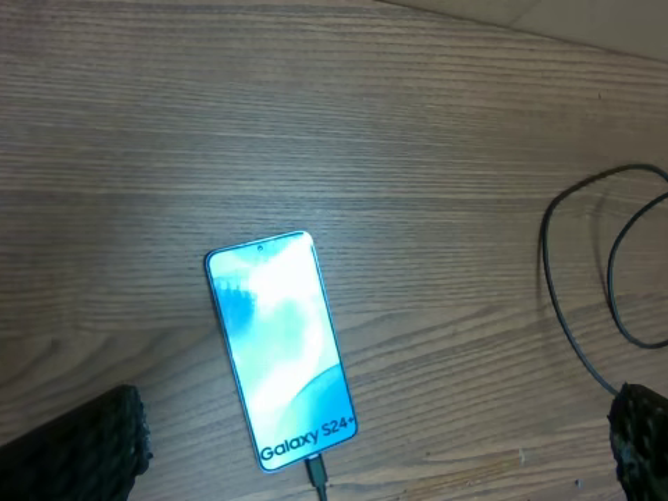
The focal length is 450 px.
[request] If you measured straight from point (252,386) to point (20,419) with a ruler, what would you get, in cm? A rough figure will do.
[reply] 13
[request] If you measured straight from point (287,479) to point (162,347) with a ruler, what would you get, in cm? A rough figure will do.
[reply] 13
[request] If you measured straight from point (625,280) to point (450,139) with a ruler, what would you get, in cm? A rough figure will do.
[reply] 24
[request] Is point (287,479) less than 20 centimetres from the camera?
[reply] No.
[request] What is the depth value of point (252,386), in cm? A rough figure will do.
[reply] 31
